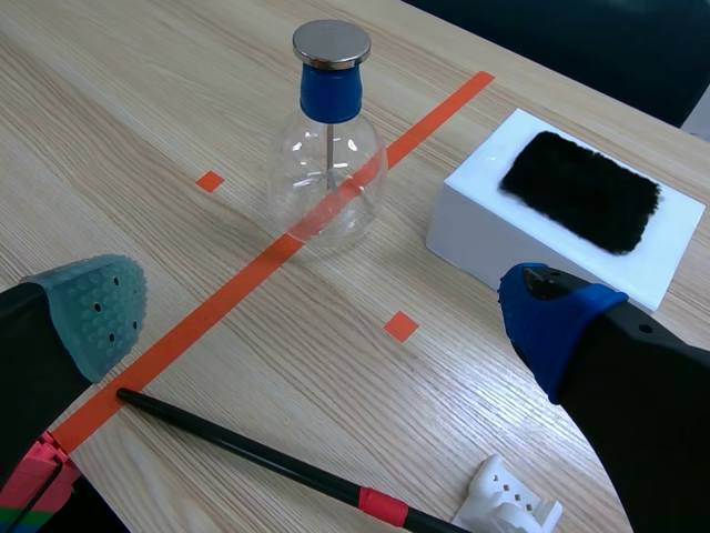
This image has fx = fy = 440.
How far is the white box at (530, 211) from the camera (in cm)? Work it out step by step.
Physical size ≈ 15.4 cm
Opposite edges: (455, 172), (669, 283)
Size in pixels = √((669 - 455)² + (283 - 172)²) = 241 px
Distance from the camera = focal length · physical size / size in pixels = 440 · 15.4 / 241 = 28.1 cm
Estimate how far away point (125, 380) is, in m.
0.293
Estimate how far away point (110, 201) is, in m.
0.374
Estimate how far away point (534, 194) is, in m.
0.299
